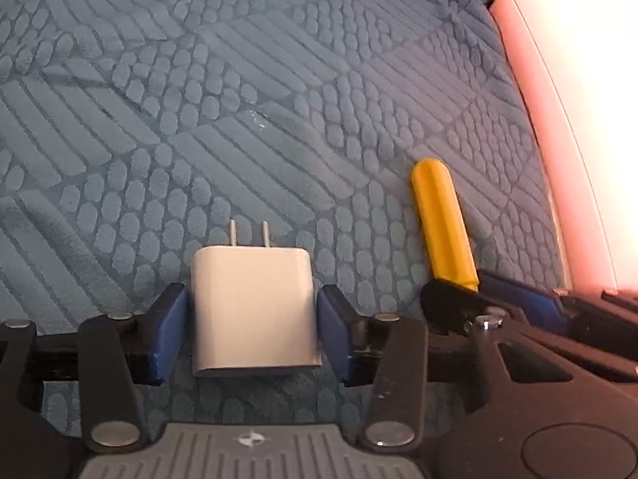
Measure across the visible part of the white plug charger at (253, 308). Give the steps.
Actual span ≈ 4.2 cm
Endpoints: (250, 246), (257, 374)
Apparent span = √((257 - 250)² + (374 - 246)²) = 128 px
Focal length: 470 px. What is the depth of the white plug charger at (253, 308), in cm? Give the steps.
Depth = focal length · actual span / apparent span = 470 · 4.2 / 128 = 15.4 cm
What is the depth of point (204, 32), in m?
0.242
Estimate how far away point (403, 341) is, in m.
0.091
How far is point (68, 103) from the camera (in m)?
0.200
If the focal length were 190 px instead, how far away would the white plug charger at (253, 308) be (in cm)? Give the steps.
Depth = focal length · actual span / apparent span = 190 · 4.2 / 128 = 6.2 cm
